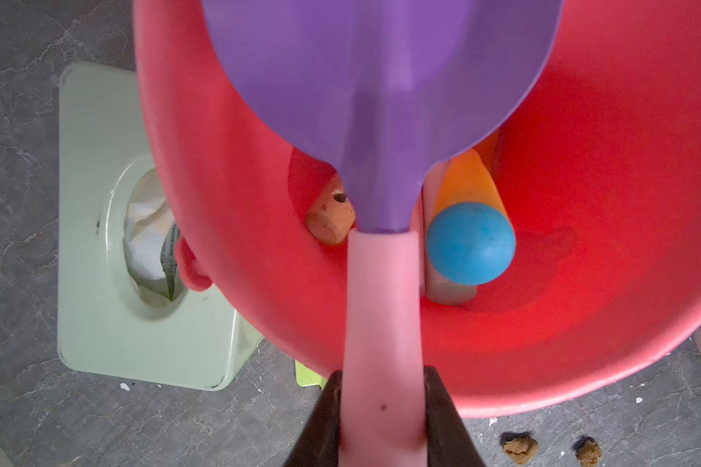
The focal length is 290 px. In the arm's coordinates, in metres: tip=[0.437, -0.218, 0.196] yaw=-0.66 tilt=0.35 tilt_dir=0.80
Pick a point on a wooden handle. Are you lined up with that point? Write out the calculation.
Wooden handle: pixel (331, 215)
Where the gripper would land: (383, 388)
Gap right in the picture ~ -0.023 m
Gap up in the picture ~ 0.051 m
Picture right, in the arm's axes = (cos(yaw), sin(yaw)) = (cos(-0.66), sin(-0.66)) = (0.790, -0.613)
Picture up, in the arm's axes = (-sin(yaw), cos(yaw)) = (0.613, 0.790)
Move = gap right * picture right + gap up * picture up = -0.023 * (0.790, -0.613) + 0.051 * (0.613, 0.790) = (0.013, 0.054) m
New position = tip + move = (0.437, -0.218) + (0.013, 0.054) = (0.450, -0.164) m
Length of the move = sqrt(0.013**2 + 0.054**2) = 0.056 m
Lined up (within 0.02 m)? 0.056 >= 0.02, so no
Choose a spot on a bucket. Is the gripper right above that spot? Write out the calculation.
Bucket: pixel (645, 176)
Where the gripper would land: (383, 388)
Gap right in the picture ~ 0.120 m
Gap up in the picture ~ 0.068 m
Picture right, in the arm's axes = (cos(yaw), sin(yaw)) = (cos(-0.66), sin(-0.66)) = (0.790, -0.613)
Picture up, in the arm's axes = (-sin(yaw), cos(yaw)) = (0.613, 0.790)
Move = gap right * picture right + gap up * picture up = 0.120 * (0.790, -0.613) + 0.068 * (0.613, 0.790) = (0.136, -0.020) m
New position = tip + move = (0.437, -0.218) + (0.136, -0.020) = (0.573, -0.238) m
Length of the move = sqrt(0.136**2 + (-0.020)**2) = 0.137 m
Lined up (within 0.02 m)? 0.137 >= 0.02, so no
